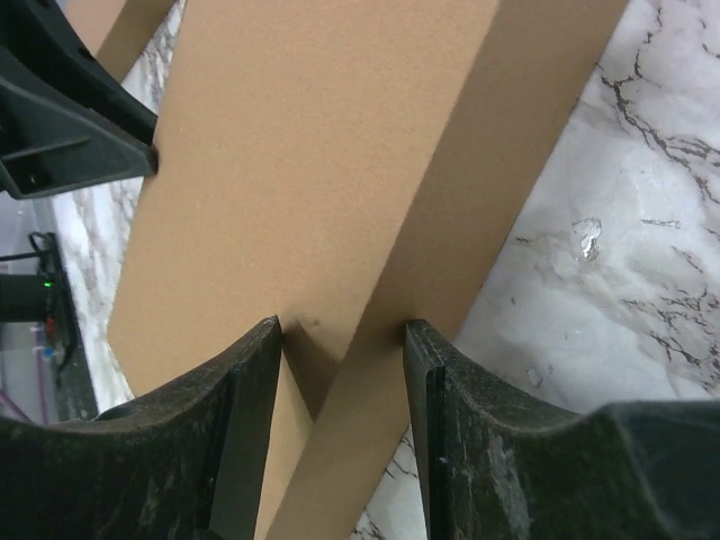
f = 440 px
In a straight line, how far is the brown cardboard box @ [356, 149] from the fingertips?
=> 58 millimeters
